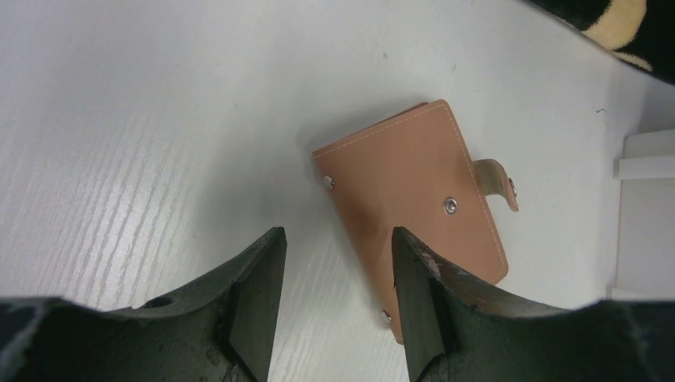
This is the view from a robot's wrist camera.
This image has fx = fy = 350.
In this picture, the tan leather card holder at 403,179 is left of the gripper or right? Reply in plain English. The lateral correction needed for the tan leather card holder at 403,179 is to the right.
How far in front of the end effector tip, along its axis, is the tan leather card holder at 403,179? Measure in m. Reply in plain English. To be level with the tan leather card holder at 403,179, the gripper must still advance 0.029 m.
